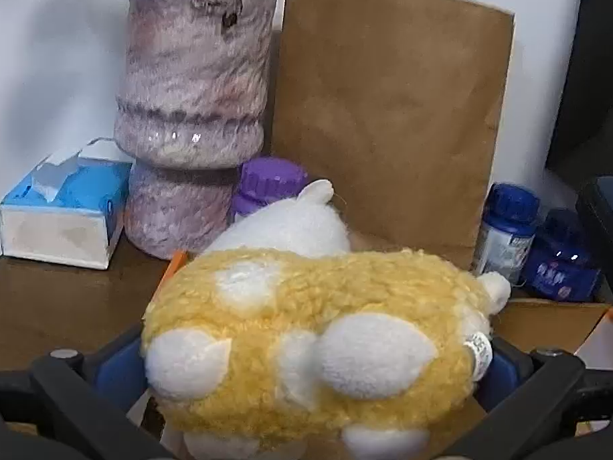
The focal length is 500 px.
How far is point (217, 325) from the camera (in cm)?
10.6
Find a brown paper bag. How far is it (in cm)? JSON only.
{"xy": [391, 80], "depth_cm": 40.0}
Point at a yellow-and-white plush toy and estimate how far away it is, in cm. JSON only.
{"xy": [284, 337], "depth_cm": 10.4}
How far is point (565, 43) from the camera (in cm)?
43.8
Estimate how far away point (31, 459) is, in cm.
5.5
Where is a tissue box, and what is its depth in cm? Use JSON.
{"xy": [64, 213], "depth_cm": 37.2}
